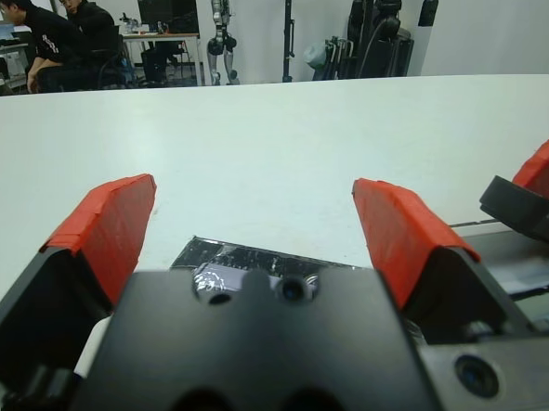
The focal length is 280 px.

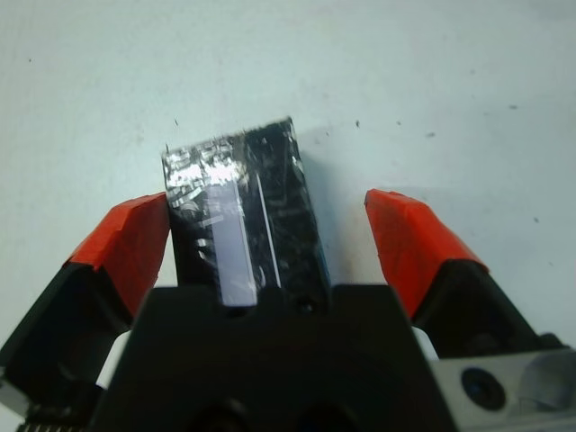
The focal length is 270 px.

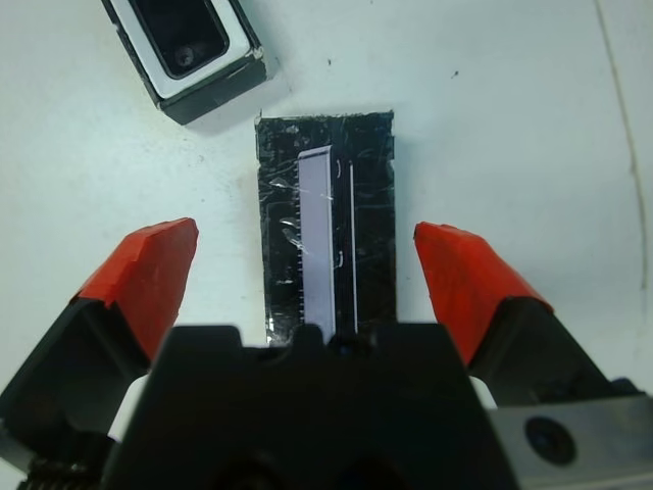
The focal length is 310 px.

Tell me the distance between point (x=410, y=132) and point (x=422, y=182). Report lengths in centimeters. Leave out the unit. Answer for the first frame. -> 14.7
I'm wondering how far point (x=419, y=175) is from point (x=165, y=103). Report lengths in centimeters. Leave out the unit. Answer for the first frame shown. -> 42.6
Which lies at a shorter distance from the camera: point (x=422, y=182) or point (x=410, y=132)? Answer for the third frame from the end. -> point (x=422, y=182)
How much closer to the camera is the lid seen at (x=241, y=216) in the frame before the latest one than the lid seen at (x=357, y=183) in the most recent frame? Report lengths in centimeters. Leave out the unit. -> 2.3
